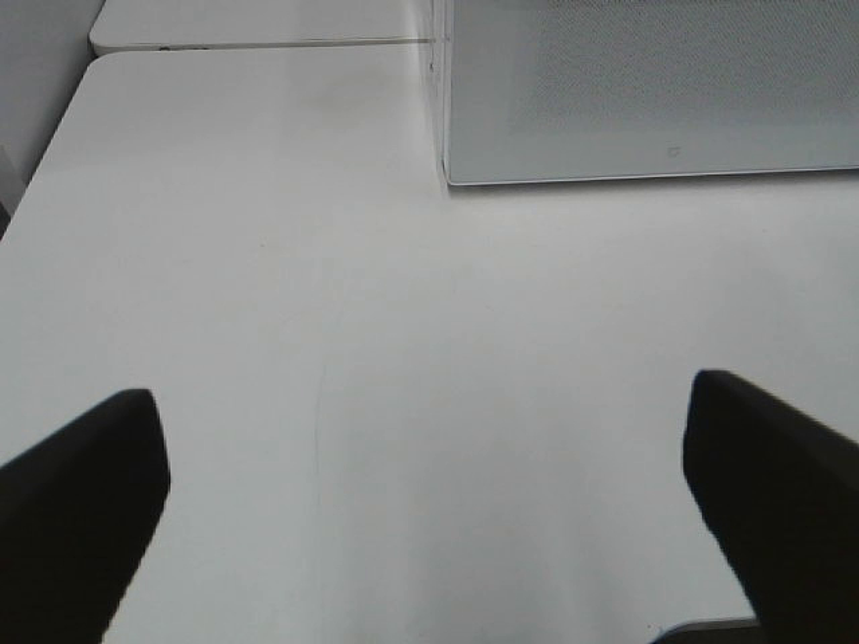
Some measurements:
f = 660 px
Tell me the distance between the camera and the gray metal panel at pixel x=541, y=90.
It's about 0.462 metres away.
